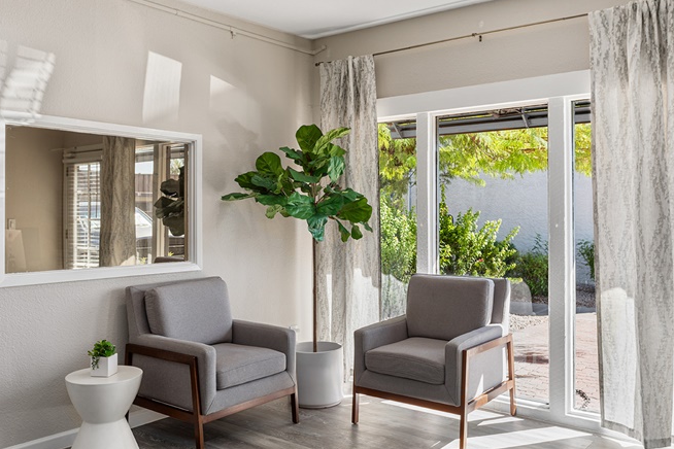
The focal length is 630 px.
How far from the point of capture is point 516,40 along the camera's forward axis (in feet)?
13.6

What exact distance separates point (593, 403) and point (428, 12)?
287 cm

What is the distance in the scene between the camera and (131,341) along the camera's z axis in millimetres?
3830

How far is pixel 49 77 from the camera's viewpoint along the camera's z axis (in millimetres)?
3604

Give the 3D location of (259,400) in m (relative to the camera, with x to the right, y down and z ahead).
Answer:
(-0.46, 1.04, 3.74)

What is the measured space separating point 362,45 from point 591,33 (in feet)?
5.96

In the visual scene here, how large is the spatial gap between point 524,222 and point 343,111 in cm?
166

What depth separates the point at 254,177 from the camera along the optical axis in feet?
14.3

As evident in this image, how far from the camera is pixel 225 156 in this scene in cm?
461

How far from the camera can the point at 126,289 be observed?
392 cm

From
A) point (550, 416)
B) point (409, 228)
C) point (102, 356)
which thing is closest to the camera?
point (102, 356)

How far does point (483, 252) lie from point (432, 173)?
694 mm

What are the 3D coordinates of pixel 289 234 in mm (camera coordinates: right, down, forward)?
(-389, 79, 5108)

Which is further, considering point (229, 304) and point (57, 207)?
point (229, 304)

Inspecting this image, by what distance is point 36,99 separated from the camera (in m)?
3.55

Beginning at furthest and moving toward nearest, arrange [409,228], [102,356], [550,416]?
1. [409,228]
2. [550,416]
3. [102,356]

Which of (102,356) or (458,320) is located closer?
(102,356)

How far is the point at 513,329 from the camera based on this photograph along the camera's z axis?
4280mm

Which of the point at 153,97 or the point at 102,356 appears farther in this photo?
the point at 153,97

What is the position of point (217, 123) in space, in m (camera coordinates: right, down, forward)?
(-0.86, -0.74, 4.56)

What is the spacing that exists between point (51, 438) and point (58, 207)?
1.32 metres

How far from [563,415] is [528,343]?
19.7 inches

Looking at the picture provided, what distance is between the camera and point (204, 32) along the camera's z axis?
4472 mm
